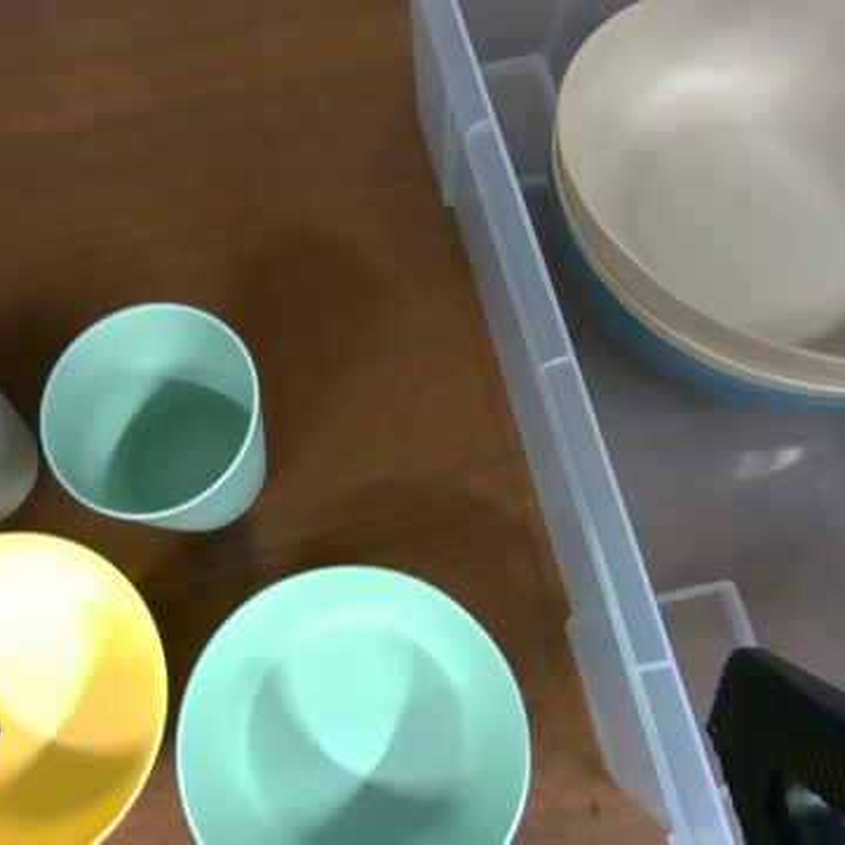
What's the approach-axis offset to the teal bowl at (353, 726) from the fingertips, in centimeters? It's 14.8 centimeters.
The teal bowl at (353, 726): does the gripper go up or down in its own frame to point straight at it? Go down.
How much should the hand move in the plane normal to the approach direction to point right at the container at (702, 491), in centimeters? Move 14.9 centimeters right and 9.8 centimeters down.
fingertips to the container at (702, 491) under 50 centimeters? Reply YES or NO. YES
